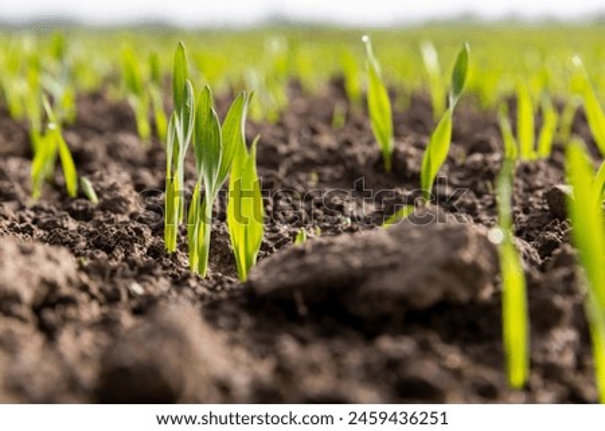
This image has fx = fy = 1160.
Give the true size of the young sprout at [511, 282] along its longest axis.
64 mm
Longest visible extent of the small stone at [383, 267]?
79 mm
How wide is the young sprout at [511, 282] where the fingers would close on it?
6 mm
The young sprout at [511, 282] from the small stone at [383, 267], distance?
53 mm
